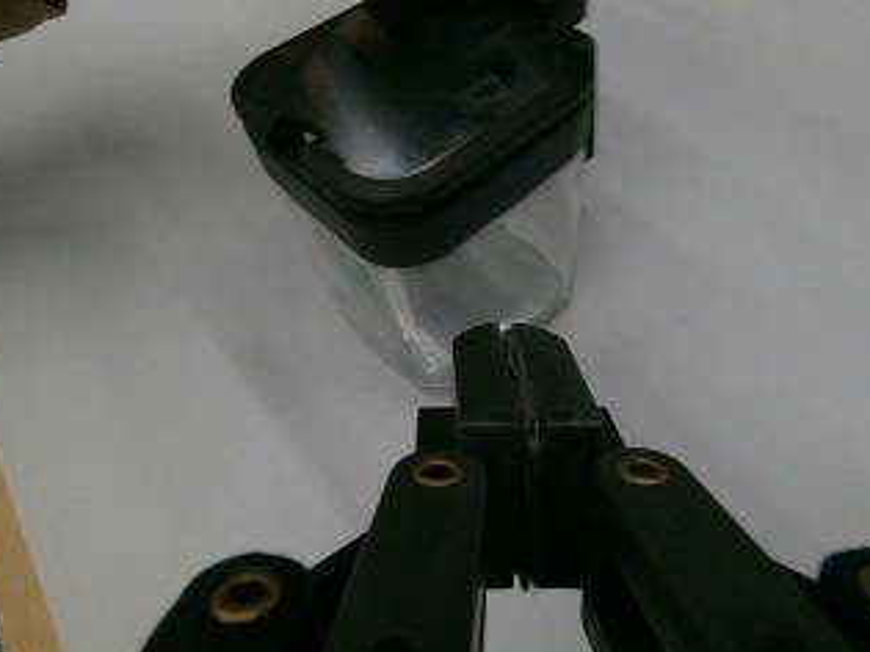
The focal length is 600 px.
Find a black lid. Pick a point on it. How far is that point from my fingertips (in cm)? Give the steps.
Where the fingertips would meet: at (502, 366), depth ≈ 11.2 cm
Black lid: at (418, 114), depth ≈ 13.6 cm
Ahead = object depth - fingertip depth = 13.6 - 11.2 = 2.4 cm
Right of the fingertips ≈ -1.7 cm
Down from the fingertips ≈ -5.6 cm
Distance = √(ahead² + right² + down²) = √(2.4² + (-1.7)² + (-5.6)²) = 6.3 cm
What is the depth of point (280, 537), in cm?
18.0
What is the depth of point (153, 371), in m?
0.220
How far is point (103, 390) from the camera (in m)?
0.218
